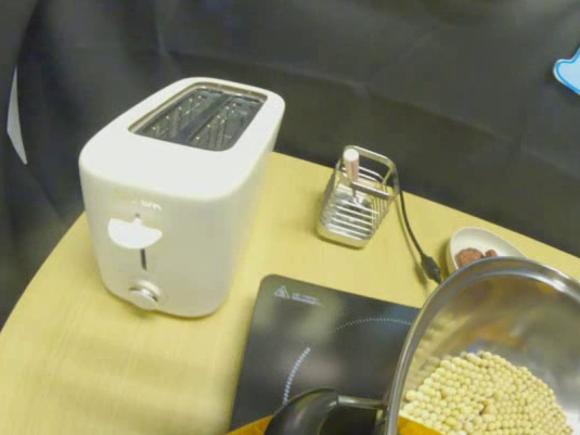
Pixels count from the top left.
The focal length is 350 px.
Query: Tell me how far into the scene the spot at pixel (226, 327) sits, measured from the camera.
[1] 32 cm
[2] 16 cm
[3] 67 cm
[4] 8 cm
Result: [1]
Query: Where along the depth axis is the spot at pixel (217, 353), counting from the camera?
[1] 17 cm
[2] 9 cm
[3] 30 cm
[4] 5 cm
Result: [3]
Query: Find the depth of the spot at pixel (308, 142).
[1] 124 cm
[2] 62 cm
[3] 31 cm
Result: [2]
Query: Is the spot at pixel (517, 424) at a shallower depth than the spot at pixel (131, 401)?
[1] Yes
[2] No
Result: [1]
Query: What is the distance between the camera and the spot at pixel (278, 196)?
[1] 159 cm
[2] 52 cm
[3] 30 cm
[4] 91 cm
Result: [2]
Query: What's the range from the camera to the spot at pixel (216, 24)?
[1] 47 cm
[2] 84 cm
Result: [1]
